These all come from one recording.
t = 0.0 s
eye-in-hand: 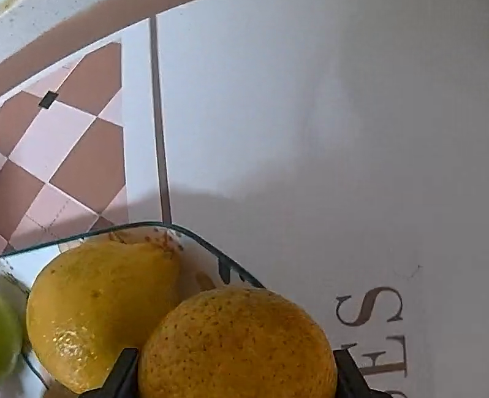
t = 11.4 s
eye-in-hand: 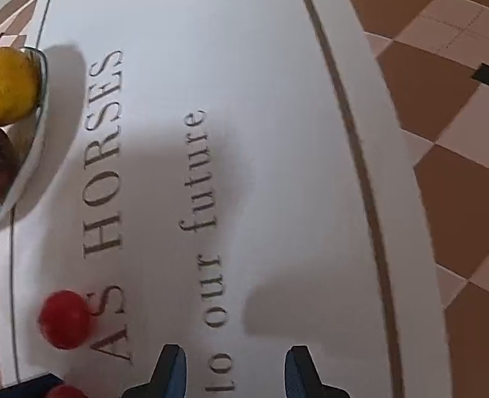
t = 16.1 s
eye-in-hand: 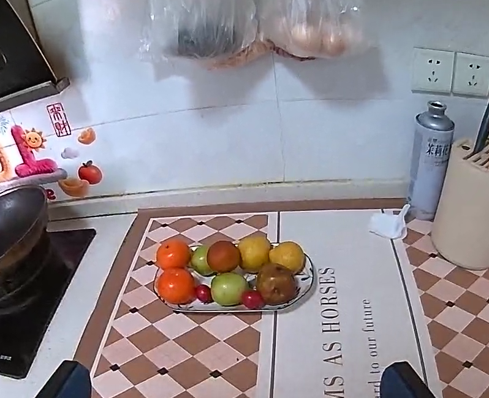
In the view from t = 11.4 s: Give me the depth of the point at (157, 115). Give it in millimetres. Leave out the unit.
207

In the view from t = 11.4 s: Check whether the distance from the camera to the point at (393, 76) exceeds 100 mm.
Yes.

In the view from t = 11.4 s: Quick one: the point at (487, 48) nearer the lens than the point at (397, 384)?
No.

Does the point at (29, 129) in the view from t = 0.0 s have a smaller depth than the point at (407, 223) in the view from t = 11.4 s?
No.

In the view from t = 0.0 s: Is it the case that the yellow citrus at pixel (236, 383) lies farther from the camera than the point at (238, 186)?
No.

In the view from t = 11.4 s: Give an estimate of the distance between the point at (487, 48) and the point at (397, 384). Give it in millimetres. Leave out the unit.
165

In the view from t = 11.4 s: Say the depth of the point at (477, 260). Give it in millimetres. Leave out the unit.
130

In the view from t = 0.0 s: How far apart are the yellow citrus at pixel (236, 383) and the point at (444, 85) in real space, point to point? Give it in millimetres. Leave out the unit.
157

